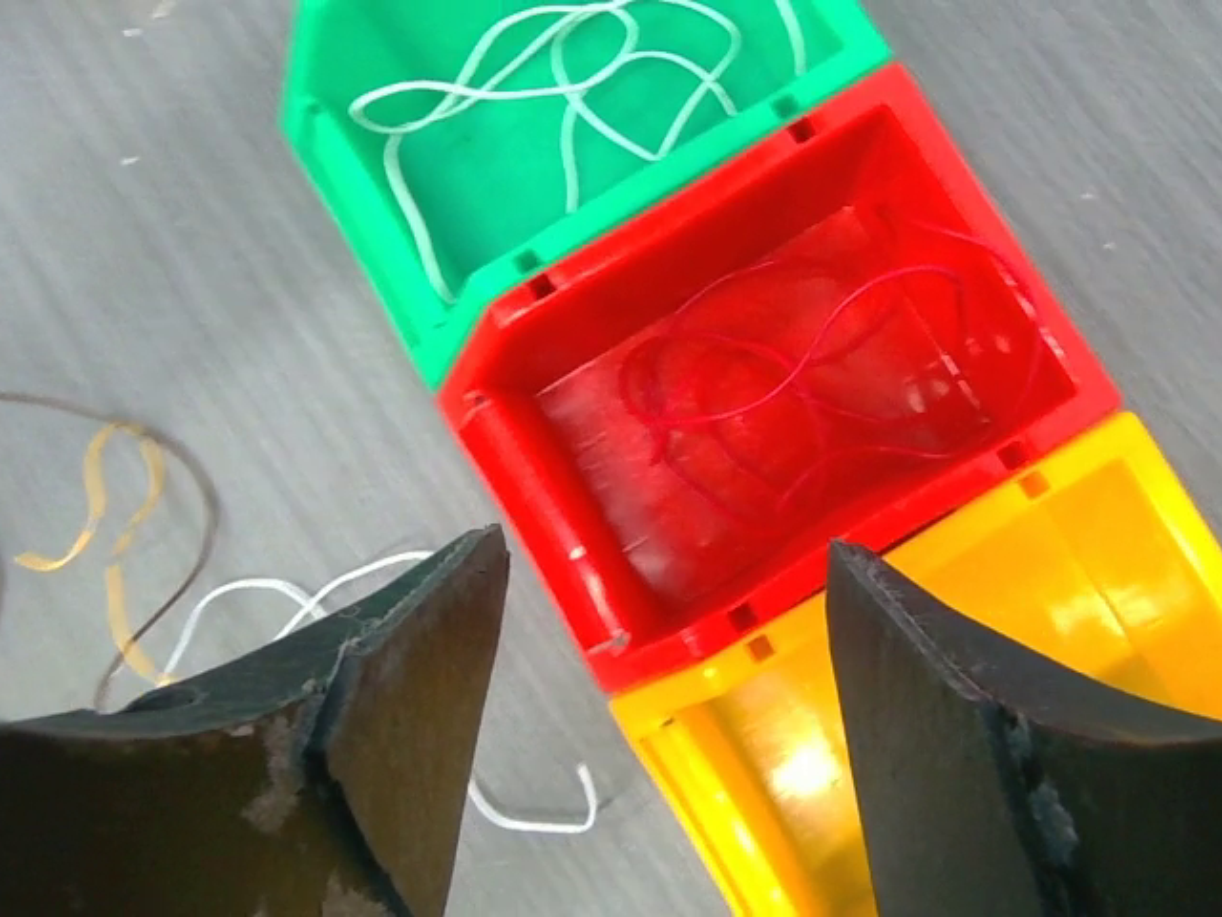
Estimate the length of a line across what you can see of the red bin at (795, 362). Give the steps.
True size ≈ 18.0 cm
Edges: (517, 530), (1011, 233)
Apparent size = sqrt((1011 - 517)^2 + (530 - 233)^2) = 576 px
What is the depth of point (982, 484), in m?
0.232
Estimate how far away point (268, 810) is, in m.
0.064
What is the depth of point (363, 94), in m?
0.296
